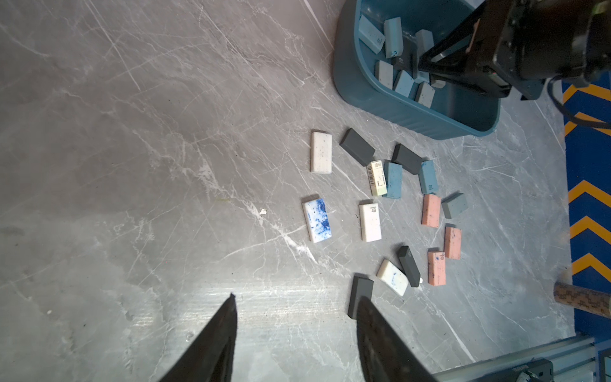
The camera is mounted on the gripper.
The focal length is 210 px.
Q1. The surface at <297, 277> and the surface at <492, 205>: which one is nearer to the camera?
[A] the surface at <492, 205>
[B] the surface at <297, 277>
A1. [B]

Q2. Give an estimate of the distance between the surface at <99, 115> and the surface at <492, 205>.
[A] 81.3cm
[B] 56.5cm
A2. [B]

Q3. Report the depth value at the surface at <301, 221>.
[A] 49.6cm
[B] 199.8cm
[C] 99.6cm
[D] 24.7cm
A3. [D]

